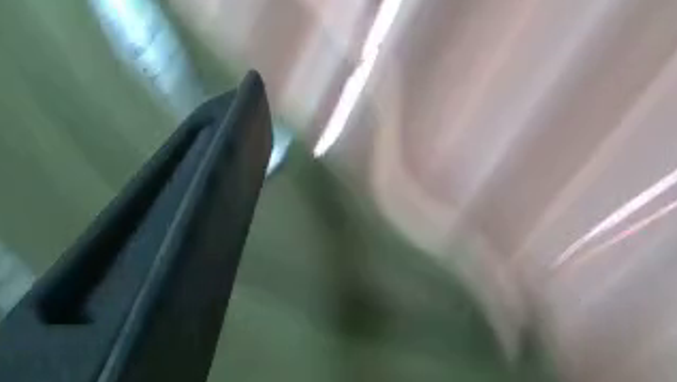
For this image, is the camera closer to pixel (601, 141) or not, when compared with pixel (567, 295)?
Yes
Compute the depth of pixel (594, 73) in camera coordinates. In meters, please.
0.626 metres, roughly.
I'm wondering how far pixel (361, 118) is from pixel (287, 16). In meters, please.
0.152 metres
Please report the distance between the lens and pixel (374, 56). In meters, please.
I'd say 0.779 metres.
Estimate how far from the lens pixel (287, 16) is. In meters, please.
Looks like 0.835 metres.
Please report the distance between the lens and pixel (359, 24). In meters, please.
Approximately 0.760 metres.
